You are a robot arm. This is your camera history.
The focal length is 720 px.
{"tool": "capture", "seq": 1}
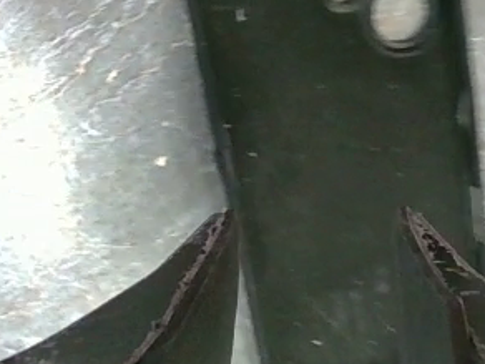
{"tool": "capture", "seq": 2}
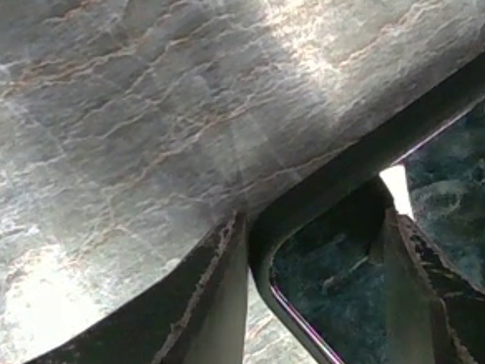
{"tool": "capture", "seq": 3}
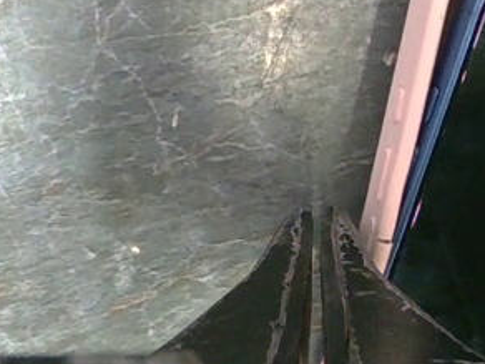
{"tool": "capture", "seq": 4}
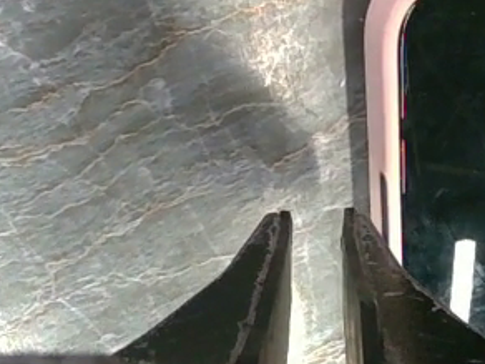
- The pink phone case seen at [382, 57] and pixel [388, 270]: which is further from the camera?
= pink phone case seen at [382, 57]
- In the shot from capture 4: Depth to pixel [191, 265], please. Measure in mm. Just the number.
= 164
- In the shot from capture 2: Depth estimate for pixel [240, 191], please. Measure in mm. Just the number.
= 149
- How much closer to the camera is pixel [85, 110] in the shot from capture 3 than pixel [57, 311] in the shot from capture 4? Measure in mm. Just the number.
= 26
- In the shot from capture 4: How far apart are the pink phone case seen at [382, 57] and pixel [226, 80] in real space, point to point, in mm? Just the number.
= 32
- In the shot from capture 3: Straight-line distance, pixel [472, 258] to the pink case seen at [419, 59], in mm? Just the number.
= 45
